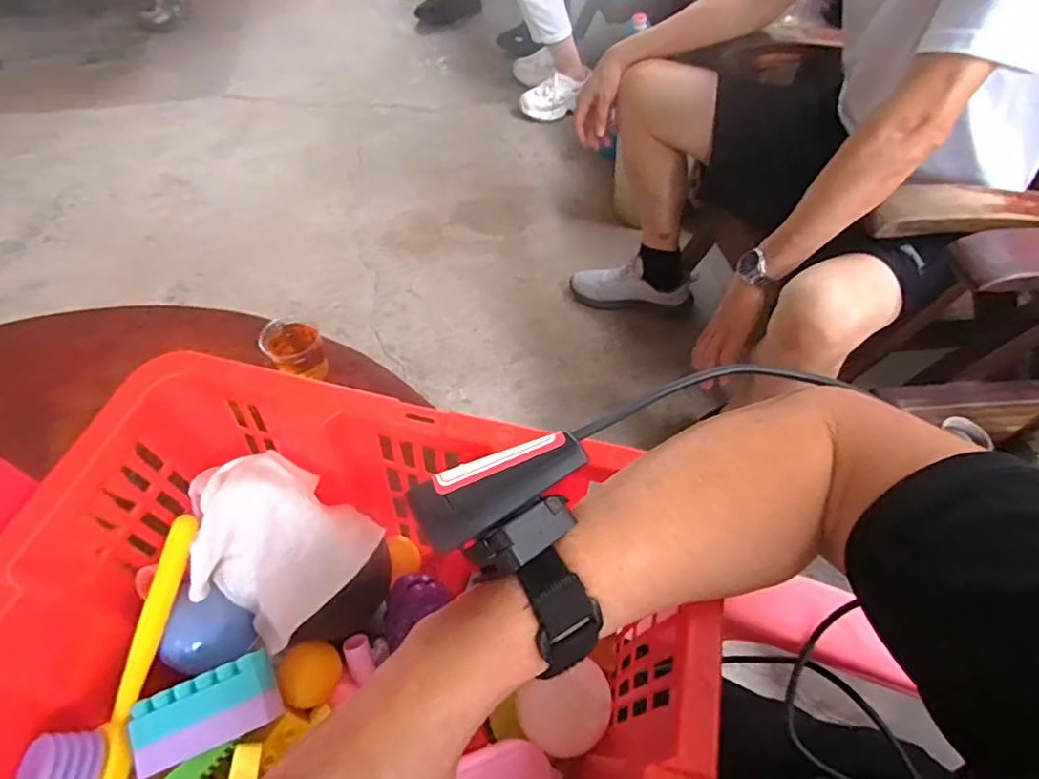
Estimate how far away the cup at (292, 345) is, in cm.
53.7
